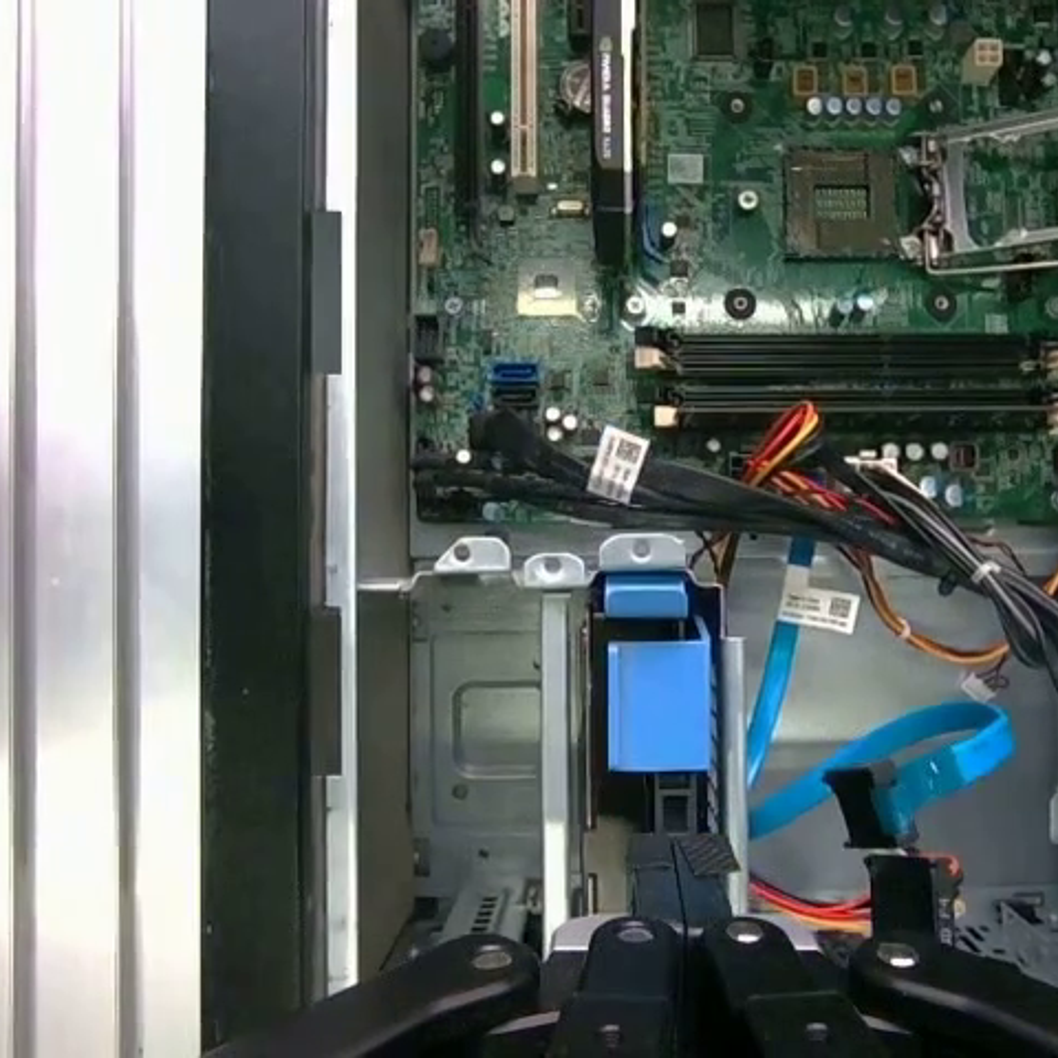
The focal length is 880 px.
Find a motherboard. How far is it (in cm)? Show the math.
Pixel: (679, 197)
Edges: (415, 262), (1056, 262)
Span in the image = 1056 - 415 = 641 px
True span ≈ 22.8 cm
Depth = focal length × true span / span in the image = 880 × 22.8 / 641 = 31.3 cm
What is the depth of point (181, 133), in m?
0.34
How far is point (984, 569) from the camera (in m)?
0.25
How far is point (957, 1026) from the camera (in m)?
0.10
